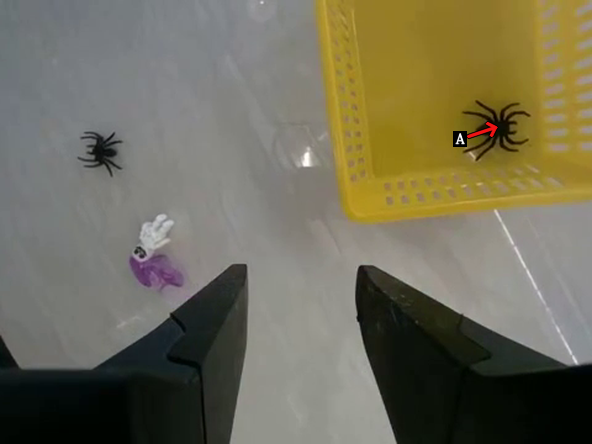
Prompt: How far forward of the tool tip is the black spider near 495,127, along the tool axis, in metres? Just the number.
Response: 0.114

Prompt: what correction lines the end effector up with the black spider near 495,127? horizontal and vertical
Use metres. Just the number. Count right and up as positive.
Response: [0.103, 0.028]

